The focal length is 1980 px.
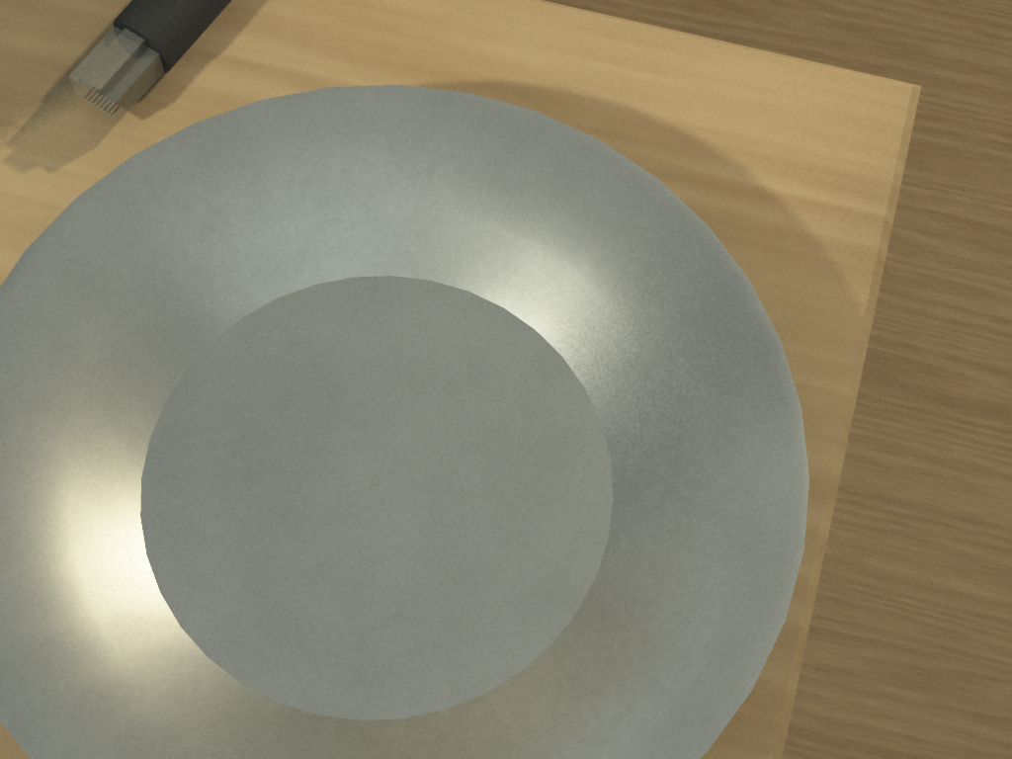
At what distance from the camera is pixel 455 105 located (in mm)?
386

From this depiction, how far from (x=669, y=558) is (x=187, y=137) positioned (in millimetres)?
123

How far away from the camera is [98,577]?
358 mm

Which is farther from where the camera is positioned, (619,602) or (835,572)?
(835,572)

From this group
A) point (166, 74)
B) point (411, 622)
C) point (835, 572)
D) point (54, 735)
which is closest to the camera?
point (54, 735)

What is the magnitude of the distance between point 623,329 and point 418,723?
8.4 centimetres

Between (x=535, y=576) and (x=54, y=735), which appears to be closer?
(x=54, y=735)

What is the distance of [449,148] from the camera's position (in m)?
0.386

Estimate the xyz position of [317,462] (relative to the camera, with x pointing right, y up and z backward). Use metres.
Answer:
(-0.035, -0.016, -0.372)

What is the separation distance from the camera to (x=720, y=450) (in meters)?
0.364

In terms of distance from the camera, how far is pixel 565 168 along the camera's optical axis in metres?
0.383

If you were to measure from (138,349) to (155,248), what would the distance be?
20 mm

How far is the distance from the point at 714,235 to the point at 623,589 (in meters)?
0.070

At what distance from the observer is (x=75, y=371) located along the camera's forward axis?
371 millimetres

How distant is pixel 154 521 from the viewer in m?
0.367

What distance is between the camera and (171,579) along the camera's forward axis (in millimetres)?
363

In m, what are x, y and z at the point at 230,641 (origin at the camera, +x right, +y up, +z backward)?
(-0.050, -0.048, -0.358)

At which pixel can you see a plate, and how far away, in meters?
(388, 448), 0.374 meters
